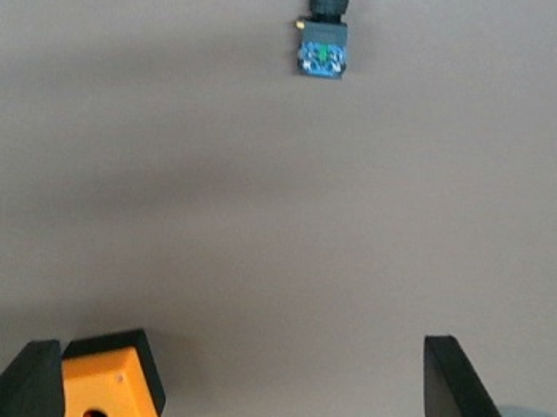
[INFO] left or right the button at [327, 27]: Right.
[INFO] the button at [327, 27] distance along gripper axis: 0.300m.
